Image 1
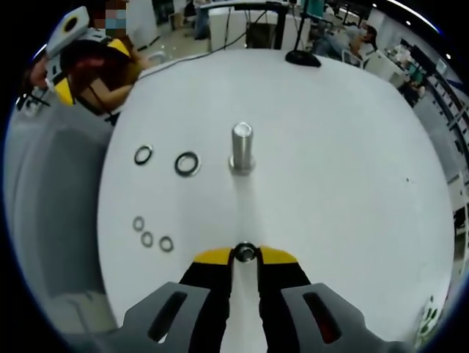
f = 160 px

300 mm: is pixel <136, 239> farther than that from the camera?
No.

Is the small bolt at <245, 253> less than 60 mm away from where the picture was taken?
No.

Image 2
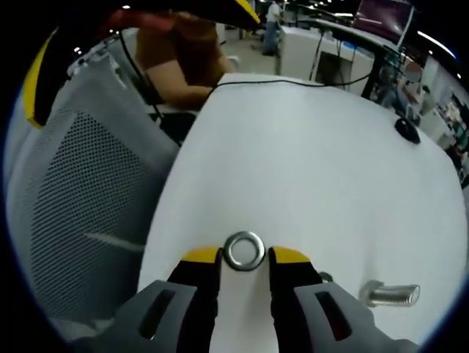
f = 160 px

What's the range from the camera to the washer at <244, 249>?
The image puts the washer at <244, 249> at a depth of 126 mm.

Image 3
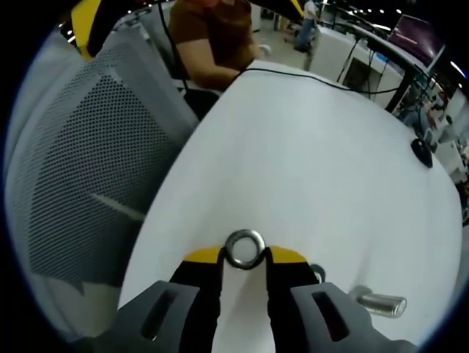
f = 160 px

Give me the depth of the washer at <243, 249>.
Measured from the camera, the washer at <243, 249> is 125 mm away.

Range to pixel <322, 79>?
Relative to the camera, pixel <322, 79> sits at a depth of 251 mm.

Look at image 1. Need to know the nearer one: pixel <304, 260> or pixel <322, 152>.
Between pixel <304, 260> and pixel <322, 152>, the lens is nearest to pixel <304, 260>.

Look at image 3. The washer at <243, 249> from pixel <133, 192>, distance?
The distance of the washer at <243, 249> from pixel <133, 192> is about 138 mm.

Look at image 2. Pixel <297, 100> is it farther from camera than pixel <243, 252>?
Yes.

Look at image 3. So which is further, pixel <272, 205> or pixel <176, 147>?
Of pixel <272, 205> and pixel <176, 147>, the camera is farther from pixel <176, 147>.

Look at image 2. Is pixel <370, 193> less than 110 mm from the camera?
No.

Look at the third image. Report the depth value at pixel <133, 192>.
The range from the camera to pixel <133, 192> is 153 mm.

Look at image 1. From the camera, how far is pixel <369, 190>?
The z-distance from the camera to pixel <369, 190> is 179 mm.

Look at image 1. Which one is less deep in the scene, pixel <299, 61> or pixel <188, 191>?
Out of pixel <299, 61> and pixel <188, 191>, closest to the camera is pixel <188, 191>.

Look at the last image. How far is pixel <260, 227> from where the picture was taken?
Measured from the camera, pixel <260, 227> is 133 mm away.

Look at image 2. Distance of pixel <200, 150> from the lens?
The distance between the lens and pixel <200, 150> is 184 mm.

